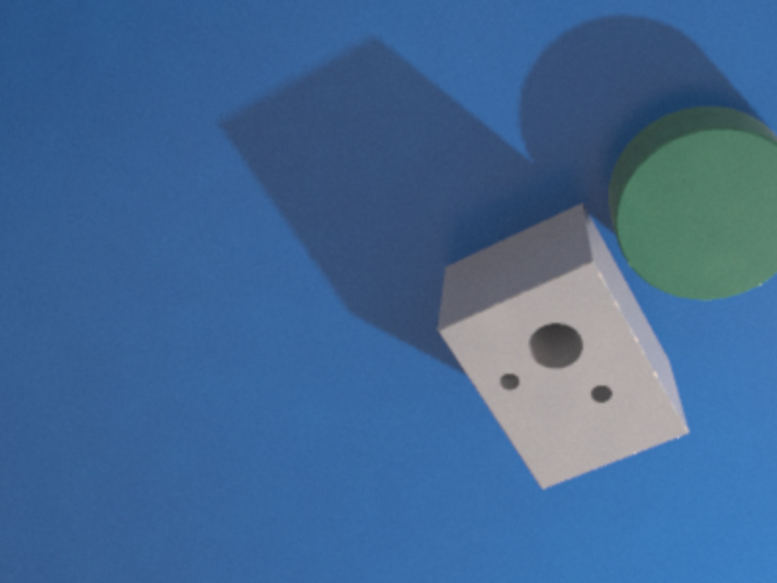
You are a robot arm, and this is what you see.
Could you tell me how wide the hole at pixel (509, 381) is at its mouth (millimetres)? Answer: 7
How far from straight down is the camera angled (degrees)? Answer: 31
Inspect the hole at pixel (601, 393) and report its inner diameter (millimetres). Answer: 7
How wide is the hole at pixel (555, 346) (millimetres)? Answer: 17
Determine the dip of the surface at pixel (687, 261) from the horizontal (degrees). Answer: 0
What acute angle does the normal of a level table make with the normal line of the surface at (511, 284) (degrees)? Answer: 89
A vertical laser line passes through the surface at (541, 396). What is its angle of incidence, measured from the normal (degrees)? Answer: 0
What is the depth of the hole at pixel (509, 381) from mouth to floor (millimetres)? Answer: 6
